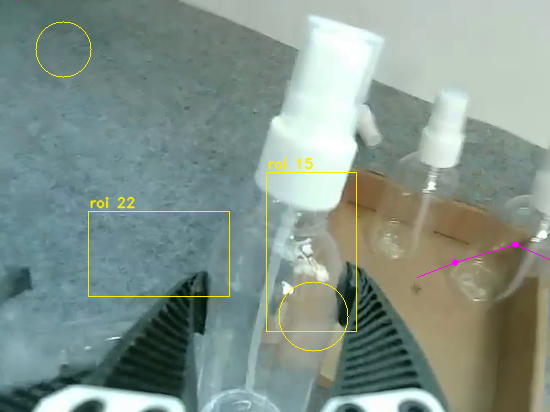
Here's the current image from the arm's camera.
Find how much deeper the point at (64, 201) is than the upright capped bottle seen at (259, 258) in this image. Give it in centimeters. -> Depth difference is 21.7 cm.
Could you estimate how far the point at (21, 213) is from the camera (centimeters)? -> The depth is 32.7 cm.
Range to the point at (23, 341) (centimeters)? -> The camera is 26.8 cm from the point at (23, 341).
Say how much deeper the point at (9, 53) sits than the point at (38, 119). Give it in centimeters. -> That's about 6.2 cm.
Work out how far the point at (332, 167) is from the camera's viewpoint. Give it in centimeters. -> About 10.8 cm from the camera.
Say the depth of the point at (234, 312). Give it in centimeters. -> Maybe 12.5 cm.
